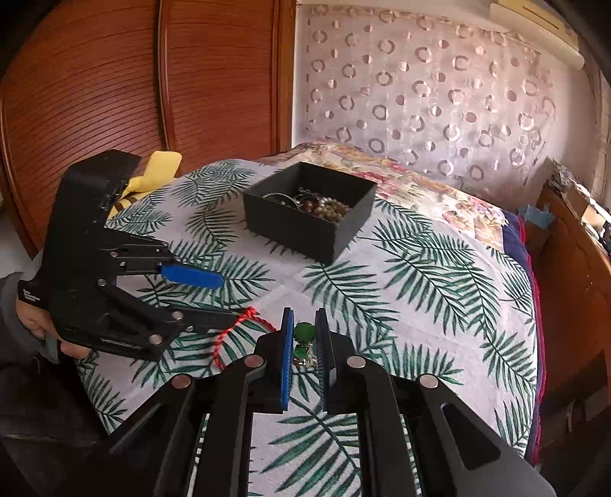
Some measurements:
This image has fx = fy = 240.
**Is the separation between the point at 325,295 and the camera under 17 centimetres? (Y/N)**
N

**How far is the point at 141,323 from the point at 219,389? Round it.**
roughly 10 centimetres

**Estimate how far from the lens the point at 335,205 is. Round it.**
Roughly 30 centimetres from the viewpoint.

